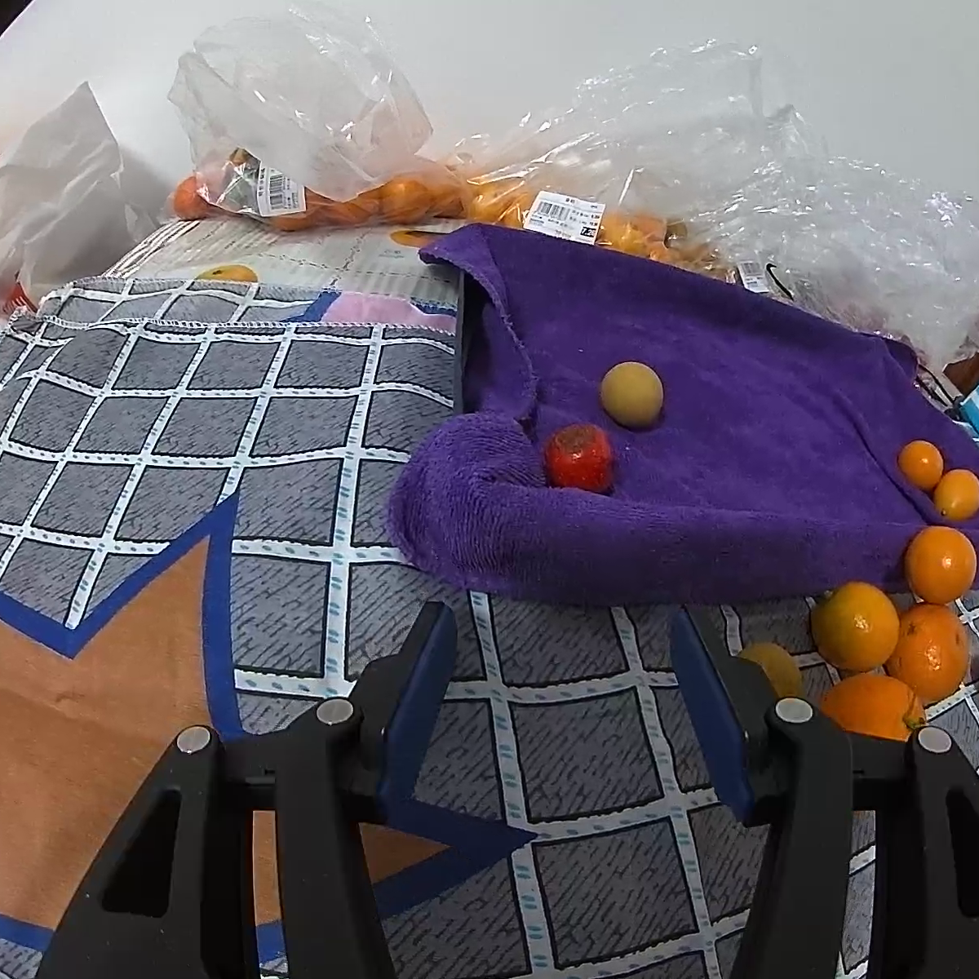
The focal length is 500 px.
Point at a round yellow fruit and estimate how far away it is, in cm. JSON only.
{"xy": [633, 389], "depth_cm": 19.8}
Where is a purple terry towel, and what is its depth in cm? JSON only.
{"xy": [764, 485], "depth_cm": 21.4}
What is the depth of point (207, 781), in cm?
5.1
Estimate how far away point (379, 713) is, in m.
0.074
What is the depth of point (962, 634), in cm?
14.6
